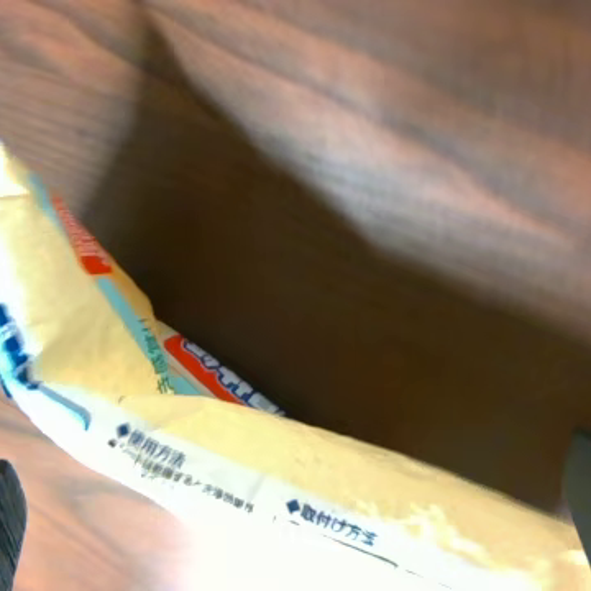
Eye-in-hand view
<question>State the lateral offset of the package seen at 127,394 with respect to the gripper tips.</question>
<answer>1.5 in to the left</answer>
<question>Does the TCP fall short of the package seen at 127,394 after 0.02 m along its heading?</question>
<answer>yes</answer>
